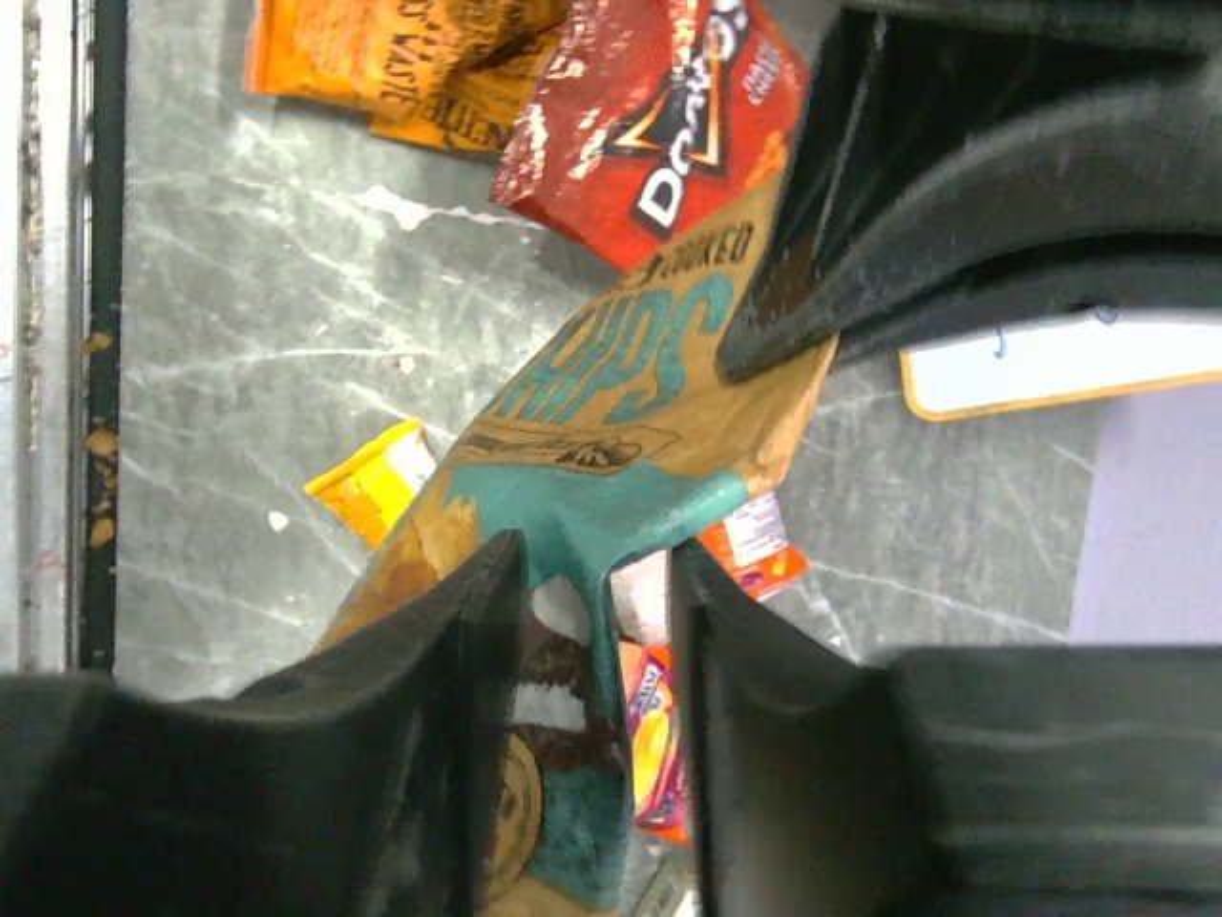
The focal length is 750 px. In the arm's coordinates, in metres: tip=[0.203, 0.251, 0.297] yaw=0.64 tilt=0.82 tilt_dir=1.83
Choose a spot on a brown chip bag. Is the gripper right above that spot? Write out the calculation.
Brown chip bag: pixel (617, 447)
Where the gripper would land: (609, 538)
Error right in the picture ≈ 0.010 m
Error up in the picture ≈ 0.015 m
Picture right, in the arm's axes = (cos(yaw), sin(yaw)) = (cos(0.64), sin(0.64)) = (0.802, 0.597)
Picture up, in the arm's axes = (-sin(yaw), cos(yaw)) = (-0.597, 0.802)
Move = error right × picture right + error up × picture up = 0.010 × (0.802, 0.597) + 0.015 × (-0.597, 0.802) = (-0.001, 0.018) m
Target = tip + move = (0.203, 0.251) + (-0.001, 0.018) = (0.202, 0.269) m
Length of the move = √((-0.001)² + 0.018²) = 0.018 m
Lined up (within 0.02 m)? 0.018 < 0.02, so yes
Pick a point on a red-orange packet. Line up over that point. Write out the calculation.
Red-orange packet: pixel (663, 109)
Where the gripper would land: (609, 538)
Error right in the picture ≈ 0.105 m
Error up in the picture ≈ 0.150 m
Picture right, in the arm's axes = (cos(yaw), sin(yaw)) = (cos(0.64), sin(0.64)) = (0.802, 0.597)
Picture up, in the arm's axes = (-sin(yaw), cos(yaw)) = (-0.597, 0.802)
Move = error right × picture right + error up × picture up = 0.105 × (0.802, 0.597) + 0.150 × (-0.597, 0.802) = (-0.005, 0.183) m
Target = tip + move = (0.203, 0.251) + (-0.005, 0.183) = (0.198, 0.434) m
Length of the move = √((-0.005)² + 0.183²) = 0.183 m
Already lined up (within 0.02 m)? 0.183 ≥ 0.02, so no
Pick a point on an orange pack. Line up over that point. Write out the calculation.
Orange pack: pixel (375, 56)
Where the gripper would land: (609, 538)
Error right in the picture ≈ -0.023 m
Error up in the picture ≈ 0.172 m
Picture right, in the arm's axes = (cos(yaw), sin(yaw)) = (cos(0.64), sin(0.64)) = (0.802, 0.597)
Picture up, in the arm's axes = (-sin(yaw), cos(yaw)) = (-0.597, 0.802)
Move = error right × picture right + error up × picture up = -0.023 × (0.802, 0.597) + 0.172 × (-0.597, 0.802) = (-0.121, 0.124) m
Target = tip + move = (0.203, 0.251) + (-0.121, 0.124) = (0.082, 0.375) m
Length of the move = √((-0.121)² + 0.124²) = 0.173 m
Already lined up (within 0.02 m)? 0.173 ≥ 0.02, so no
